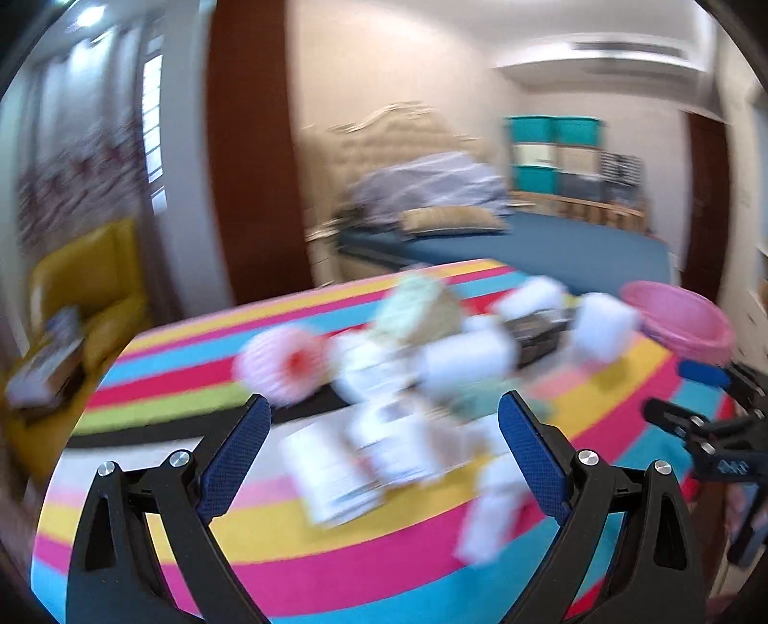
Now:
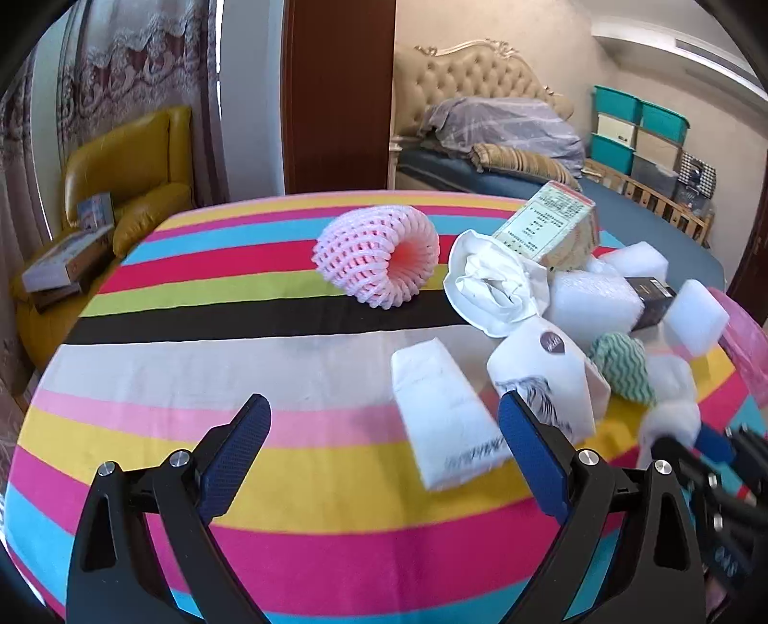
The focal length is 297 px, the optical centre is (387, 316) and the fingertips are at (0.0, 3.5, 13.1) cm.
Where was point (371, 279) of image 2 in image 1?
[278, 384]
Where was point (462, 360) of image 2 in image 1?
[342, 433]
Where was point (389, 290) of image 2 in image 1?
[294, 389]
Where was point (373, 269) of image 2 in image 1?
[278, 377]
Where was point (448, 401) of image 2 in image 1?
[323, 464]
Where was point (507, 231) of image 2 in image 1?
[378, 322]
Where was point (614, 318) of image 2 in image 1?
[484, 367]
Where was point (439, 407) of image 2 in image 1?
[316, 470]
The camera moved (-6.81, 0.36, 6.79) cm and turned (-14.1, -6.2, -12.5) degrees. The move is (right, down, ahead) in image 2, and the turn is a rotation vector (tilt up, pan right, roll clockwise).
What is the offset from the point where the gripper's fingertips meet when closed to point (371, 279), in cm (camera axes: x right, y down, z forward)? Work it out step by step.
In image 1: (278, 384)
Lens distortion: too large to triangulate
Depth by eye ≈ 19.8 cm
Right of the camera = (x − centre x) × depth / focal length = (371 − 387) × 19.8 / 297 = -1.1 cm
Down from the camera = (y − centre y) × depth / focal length = (279 − 316) × 19.8 / 297 = -2.5 cm
Offset = (right, down, depth) − fingertips = (-1.1, -2.5, 19.8) − (0.0, 3.5, 13.1) = (-1.1, -6.0, 6.7) cm
Between the fingers? no
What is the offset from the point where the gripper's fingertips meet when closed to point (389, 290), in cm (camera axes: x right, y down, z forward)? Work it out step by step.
In image 1: (294, 389)
Lens distortion: too large to triangulate
Depth by eye ≈ 20.8 cm
Right of the camera = (x − centre x) × depth / focal length = (389 − 387) × 20.8 / 297 = 0.1 cm
Down from the camera = (y − centre y) × depth / focal length = (290 − 316) × 20.8 / 297 = -1.8 cm
Offset = (right, down, depth) − fingertips = (0.1, -1.8, 20.8) − (0.0, 3.5, 13.1) = (0.1, -5.3, 7.7) cm
Between the fingers? no
